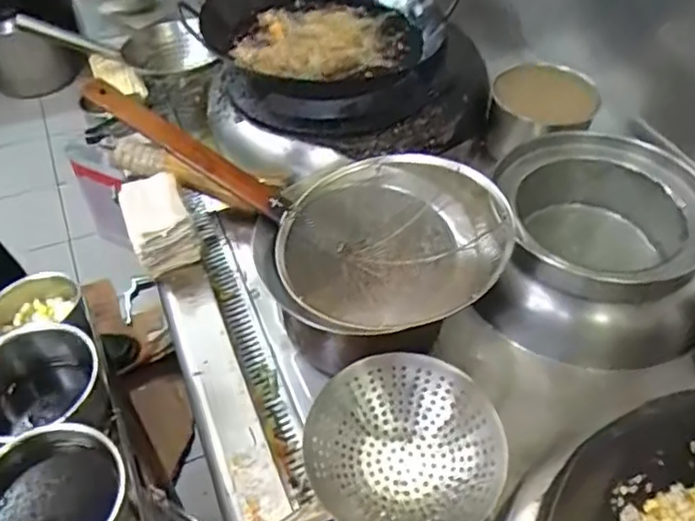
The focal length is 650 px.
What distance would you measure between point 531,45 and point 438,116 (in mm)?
524

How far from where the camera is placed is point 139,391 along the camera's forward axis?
168.3cm

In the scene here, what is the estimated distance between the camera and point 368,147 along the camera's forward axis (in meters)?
1.075

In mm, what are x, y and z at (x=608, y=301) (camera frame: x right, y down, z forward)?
(359, 56, 903)

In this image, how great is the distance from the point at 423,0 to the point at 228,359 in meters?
0.737

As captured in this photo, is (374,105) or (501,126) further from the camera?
(501,126)

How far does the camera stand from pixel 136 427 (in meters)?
1.347

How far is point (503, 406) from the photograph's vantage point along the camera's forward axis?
0.921 metres

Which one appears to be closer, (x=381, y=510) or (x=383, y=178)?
(x=381, y=510)

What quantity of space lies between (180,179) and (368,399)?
50.5 centimetres

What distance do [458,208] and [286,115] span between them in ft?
1.238

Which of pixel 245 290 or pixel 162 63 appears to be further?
pixel 162 63

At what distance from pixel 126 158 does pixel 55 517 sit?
56.4cm

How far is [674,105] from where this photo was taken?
1194 mm

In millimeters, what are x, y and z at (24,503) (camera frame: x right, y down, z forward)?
(-347, 261, 688)

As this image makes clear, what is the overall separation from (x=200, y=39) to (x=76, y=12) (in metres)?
0.396

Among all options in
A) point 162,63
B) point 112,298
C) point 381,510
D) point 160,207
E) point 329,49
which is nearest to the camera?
point 381,510

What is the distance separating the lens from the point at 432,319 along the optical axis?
0.735 metres

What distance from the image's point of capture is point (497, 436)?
76.3 cm

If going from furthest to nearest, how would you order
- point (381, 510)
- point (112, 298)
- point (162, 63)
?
point (112, 298)
point (162, 63)
point (381, 510)

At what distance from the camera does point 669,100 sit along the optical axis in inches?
47.23

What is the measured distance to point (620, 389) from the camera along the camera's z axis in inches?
35.93

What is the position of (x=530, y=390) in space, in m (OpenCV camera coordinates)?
(0.260, 0.185, 0.930)
